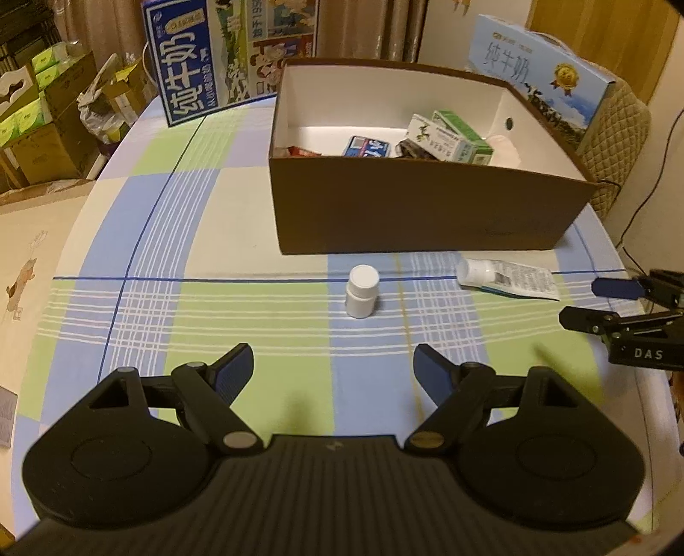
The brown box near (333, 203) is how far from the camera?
approximately 26.4 cm

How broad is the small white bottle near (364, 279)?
approximately 2.7 cm

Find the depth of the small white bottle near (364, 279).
approximately 25.9 cm

